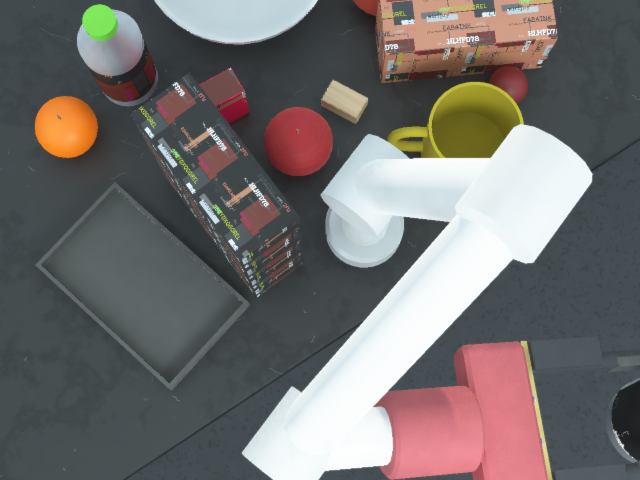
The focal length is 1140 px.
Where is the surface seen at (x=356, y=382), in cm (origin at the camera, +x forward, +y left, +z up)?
(80.5, -2.6, -10.0)

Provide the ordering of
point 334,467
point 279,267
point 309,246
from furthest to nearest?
point 309,246 → point 279,267 → point 334,467

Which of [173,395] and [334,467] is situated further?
[173,395]

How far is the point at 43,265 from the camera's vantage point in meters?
1.138

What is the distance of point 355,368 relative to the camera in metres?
0.801

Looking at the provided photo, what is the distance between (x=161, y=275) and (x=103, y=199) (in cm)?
9.6

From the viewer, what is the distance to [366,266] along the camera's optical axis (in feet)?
3.731

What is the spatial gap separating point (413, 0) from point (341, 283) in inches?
11.28

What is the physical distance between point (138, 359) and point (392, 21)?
410mm

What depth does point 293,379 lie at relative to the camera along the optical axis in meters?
1.820

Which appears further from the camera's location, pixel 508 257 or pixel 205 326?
pixel 205 326

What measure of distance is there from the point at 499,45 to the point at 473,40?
0.027m

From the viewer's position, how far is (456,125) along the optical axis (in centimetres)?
117.0

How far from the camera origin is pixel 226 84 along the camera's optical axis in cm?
109.9

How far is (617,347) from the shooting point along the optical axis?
1827 mm

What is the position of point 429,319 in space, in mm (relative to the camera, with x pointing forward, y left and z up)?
(759, -73, -53)

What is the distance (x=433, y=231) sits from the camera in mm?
1154
